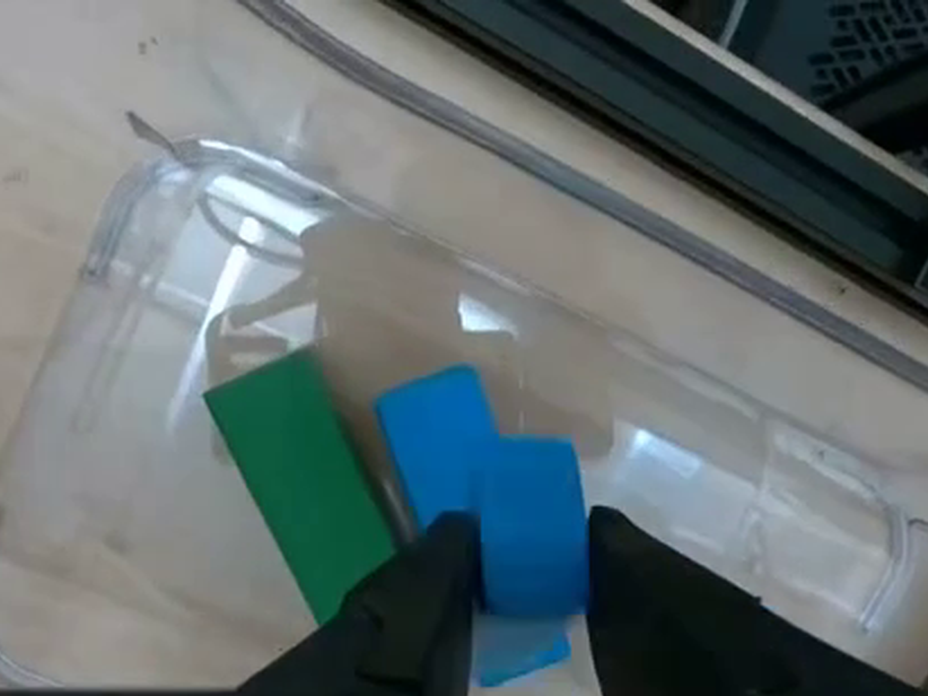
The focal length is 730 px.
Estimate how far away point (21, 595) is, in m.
0.18
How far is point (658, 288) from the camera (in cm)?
18.2
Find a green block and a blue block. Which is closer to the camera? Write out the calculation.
Green block: pixel (294, 489), depth ≈ 16.3 cm
Blue block: pixel (529, 525), depth ≈ 9.9 cm
Compare the depths: 9.9 < 16.3
Closer: blue block
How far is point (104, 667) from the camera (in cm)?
18.4
